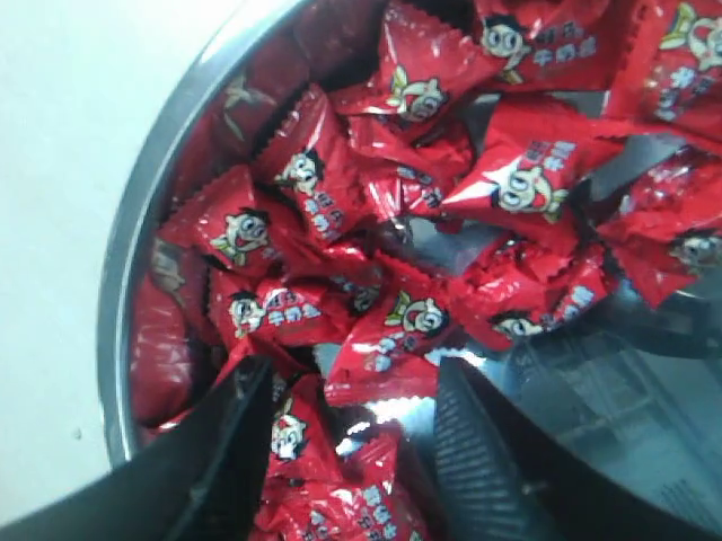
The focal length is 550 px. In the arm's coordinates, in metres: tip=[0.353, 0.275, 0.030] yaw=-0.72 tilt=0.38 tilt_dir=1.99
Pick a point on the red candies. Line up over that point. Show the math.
Red candies: at (396, 337)
Spot straight below the gripper: (377, 367)
Error right in the picture ≈ 0.003 m
Error up in the picture ≈ 0.007 m
Picture right, in the arm's axes = (cos(yaw), sin(yaw)) = (cos(-0.72), sin(-0.72)) = (0.752, -0.659)
Picture up, in the arm's axes = (-sin(yaw), cos(yaw)) = (0.659, 0.752)
Move = error right × picture right + error up × picture up = 0.003 × (0.752, -0.659) + 0.007 × (0.659, 0.752) = (0.007, 0.003) m
New position = tip + move = (0.353, 0.275) + (0.007, 0.003) = (0.360, 0.278) m
Length of the move = √(0.007² + 0.003²) = 0.008 m
Lined up already (within 0.02 m)? 0.008 < 0.02, so yes
